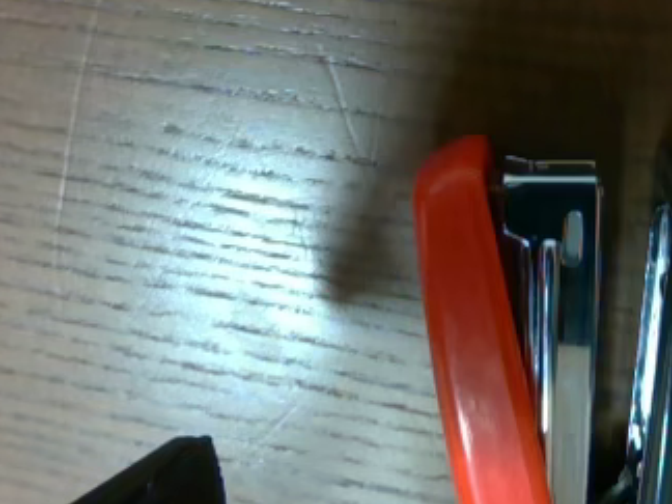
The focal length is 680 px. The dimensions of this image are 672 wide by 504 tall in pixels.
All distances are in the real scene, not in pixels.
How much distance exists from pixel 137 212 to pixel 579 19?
0.080 metres

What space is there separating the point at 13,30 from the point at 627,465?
0.125m

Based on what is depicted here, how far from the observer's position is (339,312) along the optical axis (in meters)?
0.122

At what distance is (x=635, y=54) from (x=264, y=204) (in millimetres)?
64

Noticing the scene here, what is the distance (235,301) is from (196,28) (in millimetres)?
47

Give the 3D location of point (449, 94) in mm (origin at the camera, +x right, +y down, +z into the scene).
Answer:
(17, -24, 100)

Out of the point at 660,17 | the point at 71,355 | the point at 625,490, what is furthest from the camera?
the point at 71,355

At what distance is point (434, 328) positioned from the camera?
95mm

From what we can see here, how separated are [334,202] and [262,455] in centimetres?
5.9

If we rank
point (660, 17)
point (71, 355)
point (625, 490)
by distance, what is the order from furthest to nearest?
point (71, 355) > point (625, 490) > point (660, 17)

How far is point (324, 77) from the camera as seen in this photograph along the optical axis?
104mm

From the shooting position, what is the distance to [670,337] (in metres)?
0.098

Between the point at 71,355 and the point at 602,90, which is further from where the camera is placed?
the point at 71,355

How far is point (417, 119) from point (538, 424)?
5.0cm

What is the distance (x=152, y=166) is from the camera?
0.119 meters

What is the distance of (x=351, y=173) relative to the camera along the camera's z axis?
110mm

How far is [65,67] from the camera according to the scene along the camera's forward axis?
0.116m

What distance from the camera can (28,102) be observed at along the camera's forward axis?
0.395ft

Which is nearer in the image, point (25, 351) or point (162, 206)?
point (162, 206)

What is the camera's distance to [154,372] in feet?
0.456

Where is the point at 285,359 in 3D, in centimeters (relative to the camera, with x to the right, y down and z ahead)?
(-0.9, 2.0, 12.9)

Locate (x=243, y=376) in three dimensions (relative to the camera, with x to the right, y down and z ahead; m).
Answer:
(-0.017, 0.024, 0.134)

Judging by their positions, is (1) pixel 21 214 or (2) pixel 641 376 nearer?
(2) pixel 641 376
